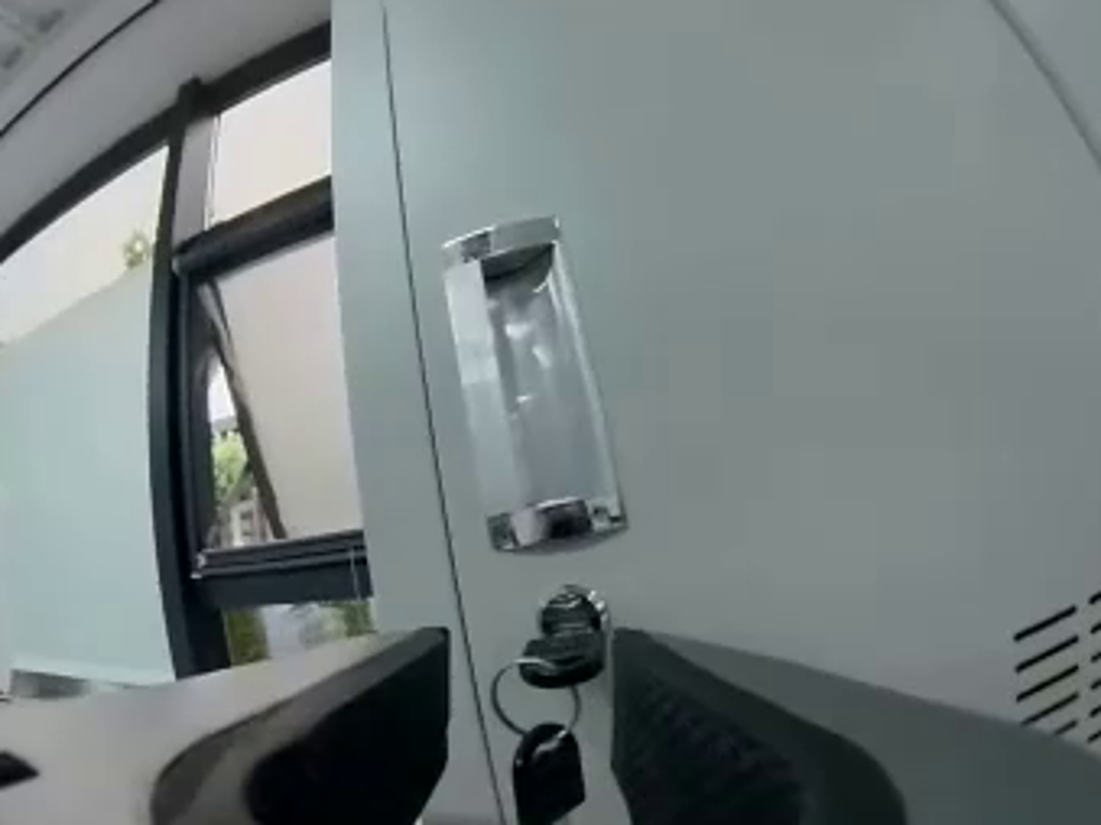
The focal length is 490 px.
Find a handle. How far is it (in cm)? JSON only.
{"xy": [537, 384], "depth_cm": 15.3}
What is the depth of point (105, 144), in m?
1.384
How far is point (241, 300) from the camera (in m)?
1.218
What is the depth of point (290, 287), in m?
1.186
